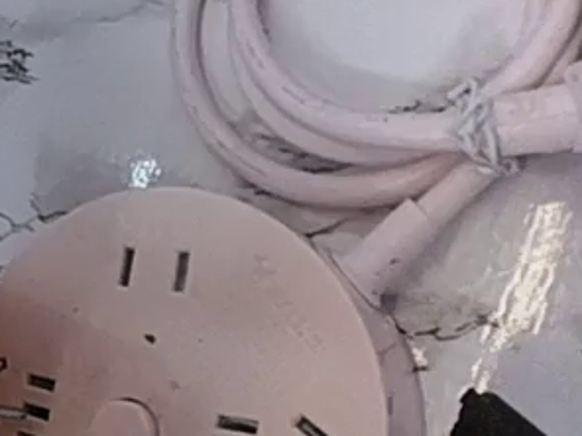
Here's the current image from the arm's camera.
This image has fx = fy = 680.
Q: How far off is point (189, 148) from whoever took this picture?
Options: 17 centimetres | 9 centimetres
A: 17 centimetres
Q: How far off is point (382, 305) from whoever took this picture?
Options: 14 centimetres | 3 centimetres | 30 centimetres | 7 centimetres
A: 14 centimetres
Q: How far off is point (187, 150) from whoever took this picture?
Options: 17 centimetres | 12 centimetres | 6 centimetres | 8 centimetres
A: 17 centimetres
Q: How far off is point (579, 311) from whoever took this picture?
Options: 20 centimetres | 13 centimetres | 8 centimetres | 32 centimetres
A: 13 centimetres
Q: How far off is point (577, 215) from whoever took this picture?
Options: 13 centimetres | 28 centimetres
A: 13 centimetres
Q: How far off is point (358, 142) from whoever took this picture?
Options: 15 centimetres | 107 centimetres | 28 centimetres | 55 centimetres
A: 15 centimetres
